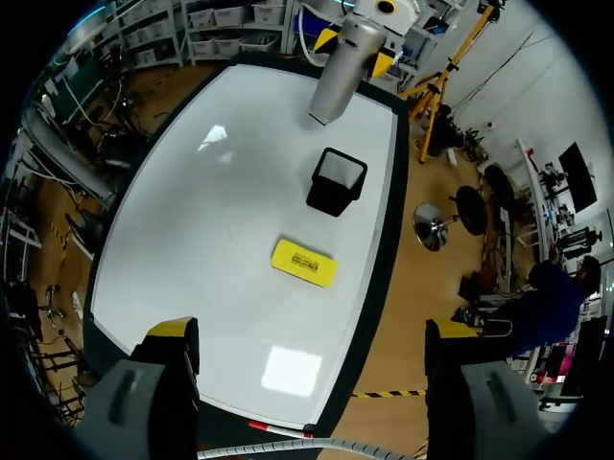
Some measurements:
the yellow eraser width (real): 0.05 m
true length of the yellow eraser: 0.11 m
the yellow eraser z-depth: 0.33 m
